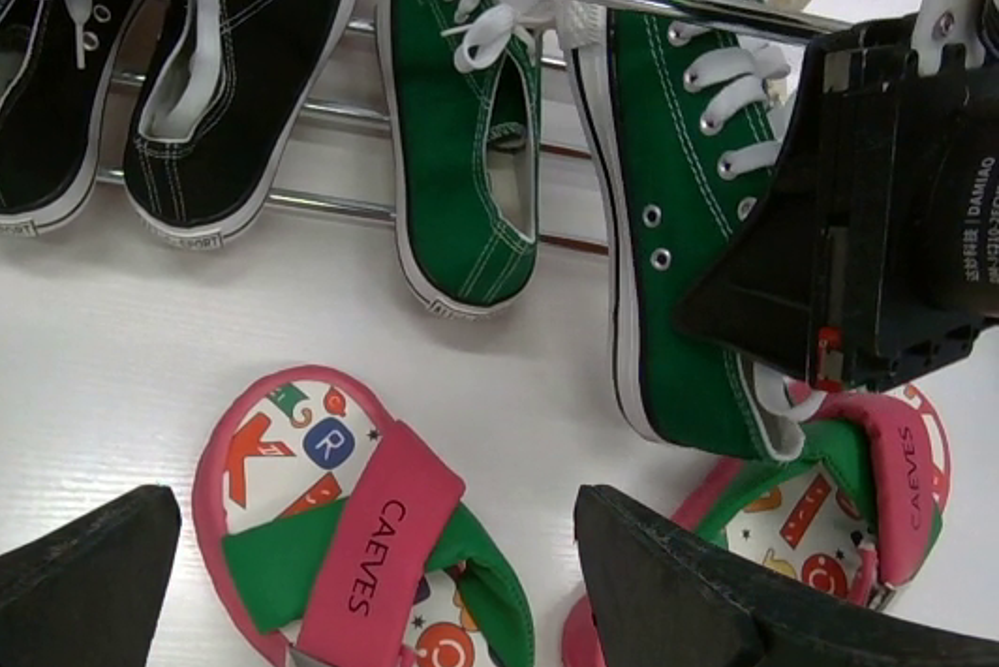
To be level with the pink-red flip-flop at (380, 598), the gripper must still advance 4 cm.
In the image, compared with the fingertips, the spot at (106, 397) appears higher.
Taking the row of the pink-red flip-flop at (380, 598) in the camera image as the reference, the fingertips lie above it.
